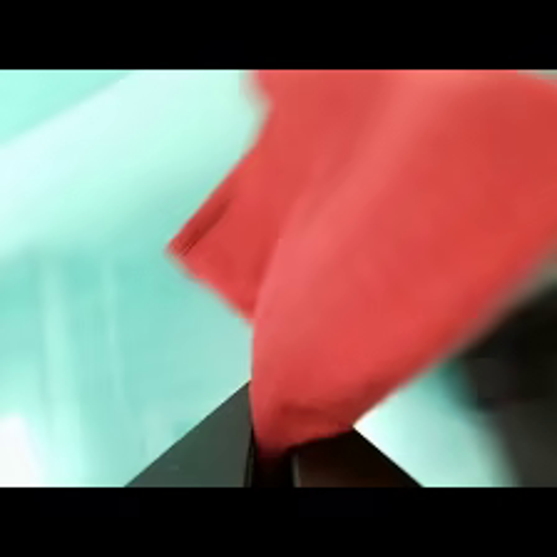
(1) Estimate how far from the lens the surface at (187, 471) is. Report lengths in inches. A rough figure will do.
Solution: 4 inches.
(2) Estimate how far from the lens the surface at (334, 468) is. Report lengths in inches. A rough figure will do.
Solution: 4 inches.
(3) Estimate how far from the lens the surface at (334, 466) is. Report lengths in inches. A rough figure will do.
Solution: 4 inches.
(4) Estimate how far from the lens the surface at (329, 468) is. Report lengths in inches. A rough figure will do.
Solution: 4 inches.
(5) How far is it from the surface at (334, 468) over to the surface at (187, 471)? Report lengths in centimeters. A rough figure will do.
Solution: 3 centimeters.
